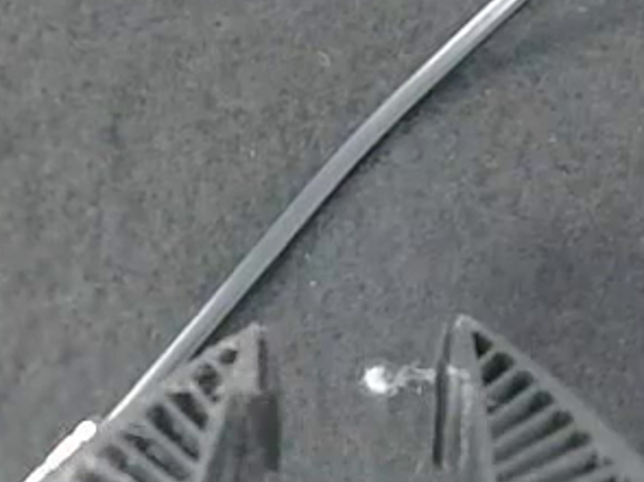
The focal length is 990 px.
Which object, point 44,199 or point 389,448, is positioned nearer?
point 389,448

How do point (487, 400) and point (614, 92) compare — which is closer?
point (487, 400)

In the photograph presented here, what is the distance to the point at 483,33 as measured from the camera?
0.637 feet

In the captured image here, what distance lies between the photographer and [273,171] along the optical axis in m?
0.194

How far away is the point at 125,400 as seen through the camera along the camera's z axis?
183 mm

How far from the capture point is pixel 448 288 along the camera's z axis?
0.591 ft

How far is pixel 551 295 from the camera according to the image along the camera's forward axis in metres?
0.176

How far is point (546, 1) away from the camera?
0.635ft

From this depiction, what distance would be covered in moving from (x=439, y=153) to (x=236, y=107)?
1.68 inches

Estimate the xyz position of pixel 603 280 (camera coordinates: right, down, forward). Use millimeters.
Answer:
(50, 7, 175)

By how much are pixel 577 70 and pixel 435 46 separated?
28 mm

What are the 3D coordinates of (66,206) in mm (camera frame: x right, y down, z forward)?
(-51, -7, 201)

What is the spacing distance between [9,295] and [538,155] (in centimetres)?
10.6

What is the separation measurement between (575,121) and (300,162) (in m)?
0.053

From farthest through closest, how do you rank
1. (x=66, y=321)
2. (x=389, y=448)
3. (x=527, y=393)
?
1. (x=66, y=321)
2. (x=389, y=448)
3. (x=527, y=393)

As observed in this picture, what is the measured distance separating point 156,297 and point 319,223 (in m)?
0.034

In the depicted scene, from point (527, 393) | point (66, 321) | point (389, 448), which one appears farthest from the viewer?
point (66, 321)

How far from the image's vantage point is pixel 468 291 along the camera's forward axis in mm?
179

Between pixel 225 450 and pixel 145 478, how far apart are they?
12 millimetres

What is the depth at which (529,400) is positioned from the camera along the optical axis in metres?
0.113

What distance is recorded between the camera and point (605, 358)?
6.72 inches

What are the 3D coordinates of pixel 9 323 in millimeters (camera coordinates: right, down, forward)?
(-61, 16, 196)

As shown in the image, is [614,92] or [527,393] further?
[614,92]
